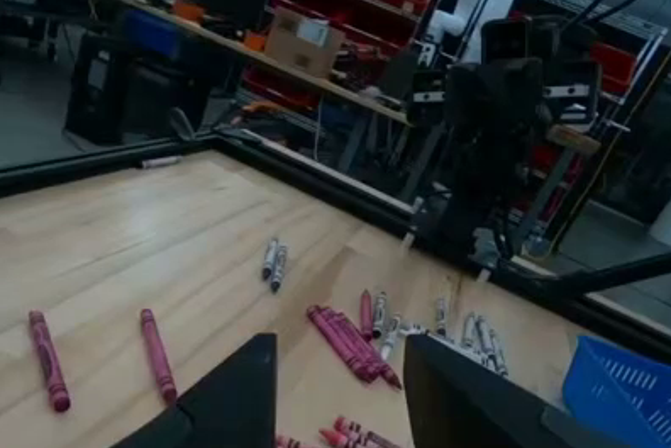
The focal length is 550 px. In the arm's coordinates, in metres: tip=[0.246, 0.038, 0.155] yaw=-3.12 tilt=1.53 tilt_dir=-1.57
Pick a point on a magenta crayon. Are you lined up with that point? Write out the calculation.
Magenta crayon: at (38, 321)
Going straight down, the gripper lands: below the image
Error right in the image: about -0.120 m
Error up in the image: about 0.202 m
Image right, in the arm's axes = (cos(yaw), sin(yaw)) = (cos(-3.12), sin(-3.12)) = (-1.000, -0.022)
Image up, in the arm's axes = (-sin(yaw), cos(yaw)) = (0.022, -1.000)
Move = error right * image right + error up * image up = -0.120 * (-1.000, -0.022) + 0.202 * (0.022, -1.000) = (0.124, -0.199) m
Goal = tip + move = (0.246, 0.038) + (0.124, -0.199) = (0.370, -0.161) m
Distance to move = sqrt(0.124^2 + (-0.199)^2) = 0.234 m
Lined up (within 0.02 m)? 0.234 >= 0.02, so no
